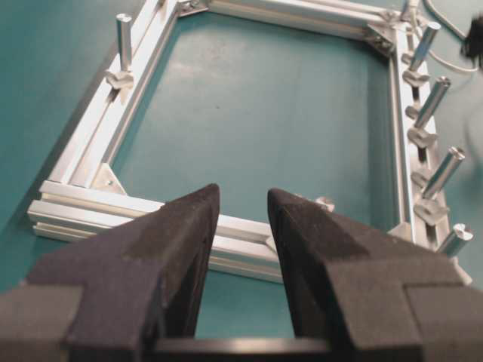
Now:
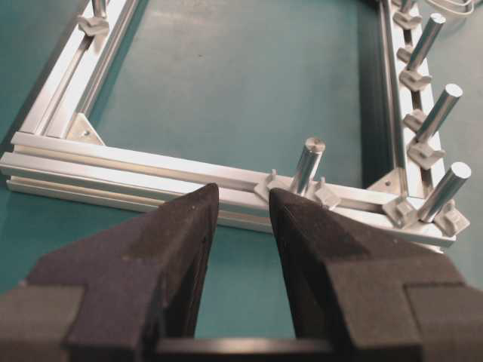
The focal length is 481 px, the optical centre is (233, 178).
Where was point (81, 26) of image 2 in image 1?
[109, 79]
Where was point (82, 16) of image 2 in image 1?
[109, 70]
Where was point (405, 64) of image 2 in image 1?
[413, 121]
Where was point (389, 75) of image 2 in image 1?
[397, 131]
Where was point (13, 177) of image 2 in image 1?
[39, 223]
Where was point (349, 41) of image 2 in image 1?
[359, 95]
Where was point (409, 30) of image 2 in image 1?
[417, 88]
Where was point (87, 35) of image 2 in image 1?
[113, 88]
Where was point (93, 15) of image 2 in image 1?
[120, 69]
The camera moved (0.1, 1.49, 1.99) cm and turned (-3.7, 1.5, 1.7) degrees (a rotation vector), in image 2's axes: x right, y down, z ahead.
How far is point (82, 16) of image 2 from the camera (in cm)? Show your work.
Same point in image 1: (109, 70)
Lens distortion: small
With the camera's turn undone = (109, 70) rotated by (3.7, -1.5, -1.7) degrees = (90, 40)
Parallax in y = 40 - 16 = 24 px
Pixels from centre = 40 - 178 = -138 px
Depth = (focal length * move down - pixels from centre * move ahead) / parallax = (481 * 1.49 - (-138) * 1.99) / 24 = (716.69 - (-274.62)) / 24 = 991.31 / 24 = 41.3 cm
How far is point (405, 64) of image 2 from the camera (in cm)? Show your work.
Same point in image 1: (413, 121)
Lens distortion: small
With the camera's turn undone = (413, 121) rotated by (3.7, -1.5, -1.7) degrees = (398, 85)
Parallax in y = 85 - 64 = 21 px
Pixels from centre = 85 - 178 = -93 px
Depth = (focal length * move down - pixels from centre * move ahead) / parallax = (481 * 1.49 - (-93) * 1.99) / 21 = (716.69 - (-185.07)) / 21 = 901.76 / 21 = 42.9 cm
